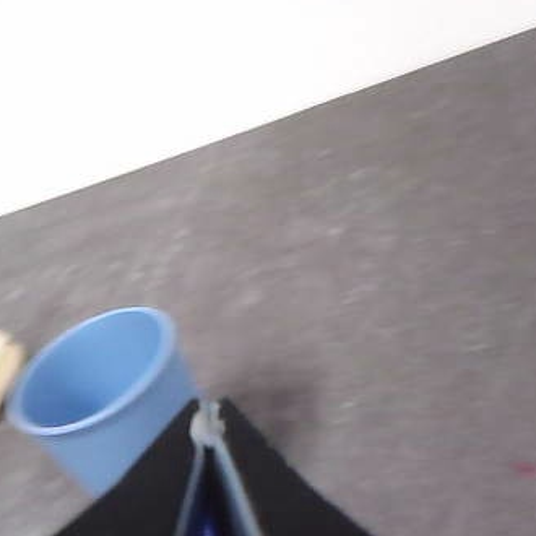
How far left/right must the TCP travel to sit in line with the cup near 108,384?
2.0 in left

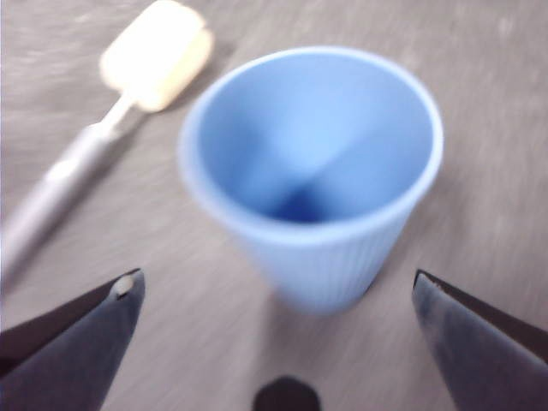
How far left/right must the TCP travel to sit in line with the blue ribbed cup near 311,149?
0.6 in right

